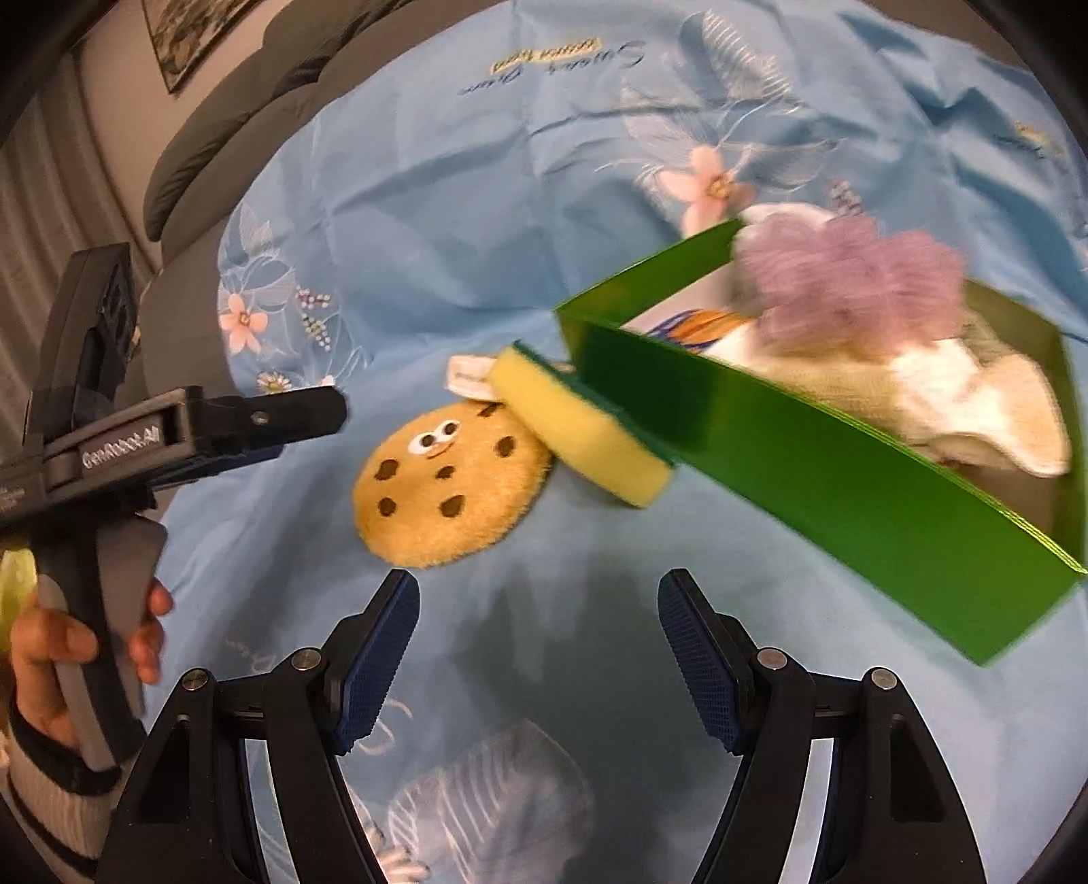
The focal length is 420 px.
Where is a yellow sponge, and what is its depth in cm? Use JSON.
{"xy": [583, 428], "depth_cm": 15.9}
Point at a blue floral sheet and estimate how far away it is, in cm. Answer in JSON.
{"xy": [527, 154], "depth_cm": 28.0}
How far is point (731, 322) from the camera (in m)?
0.203
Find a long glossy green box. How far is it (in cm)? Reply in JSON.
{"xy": [893, 535], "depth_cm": 10.6}
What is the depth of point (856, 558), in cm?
13.0
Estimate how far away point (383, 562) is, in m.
0.229
